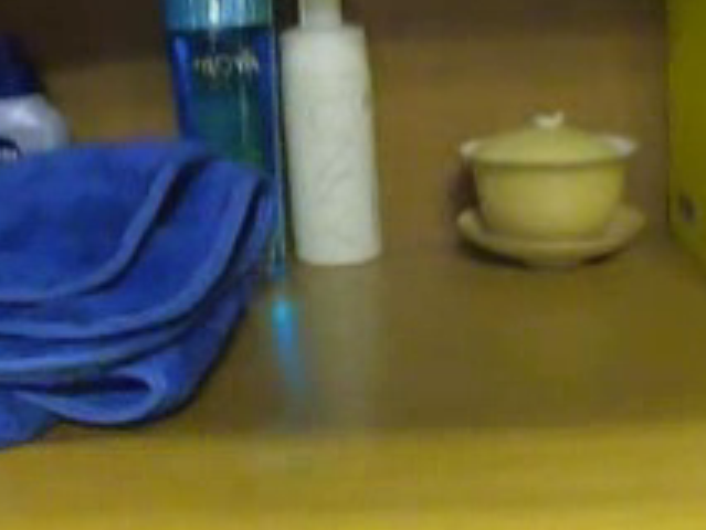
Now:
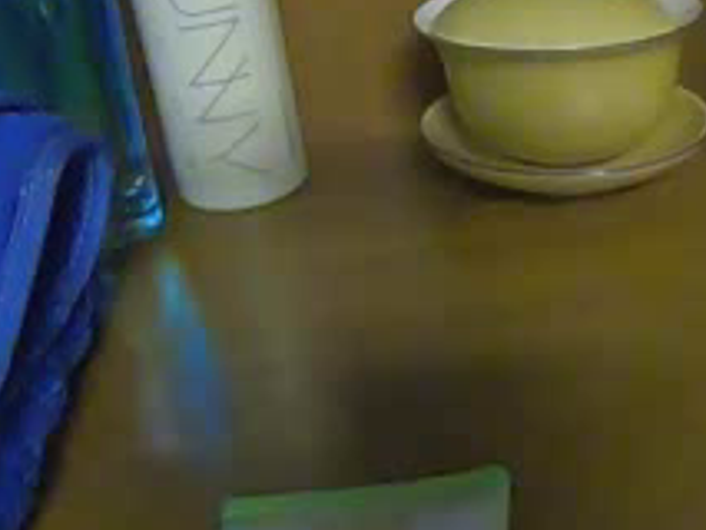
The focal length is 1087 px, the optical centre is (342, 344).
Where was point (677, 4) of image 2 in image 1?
[624, 146]
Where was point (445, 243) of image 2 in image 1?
[467, 291]
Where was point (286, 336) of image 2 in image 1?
[363, 312]
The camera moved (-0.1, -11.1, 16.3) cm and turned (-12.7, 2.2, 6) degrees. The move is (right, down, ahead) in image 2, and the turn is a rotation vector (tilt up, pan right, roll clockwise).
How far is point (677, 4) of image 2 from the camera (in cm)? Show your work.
Same point in image 1: (624, 146)
Lens distortion: too large to triangulate
Estimated depth ≈ 28.7 cm
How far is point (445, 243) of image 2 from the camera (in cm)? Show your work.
Same point in image 1: (467, 291)
Lens distortion: too large to triangulate
Estimated depth ≈ 30.0 cm
